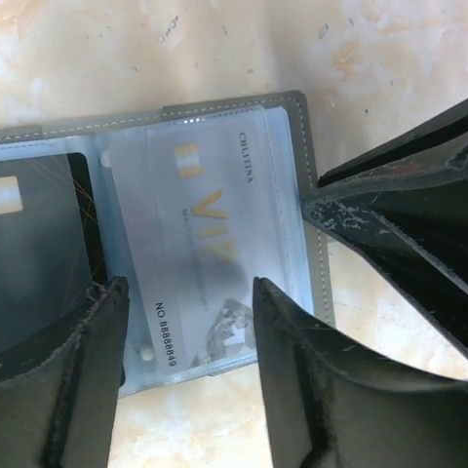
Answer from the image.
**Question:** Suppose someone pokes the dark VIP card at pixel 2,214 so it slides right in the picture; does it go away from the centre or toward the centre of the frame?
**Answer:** toward the centre

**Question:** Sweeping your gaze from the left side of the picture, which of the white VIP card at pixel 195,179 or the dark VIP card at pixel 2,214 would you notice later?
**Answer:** the white VIP card

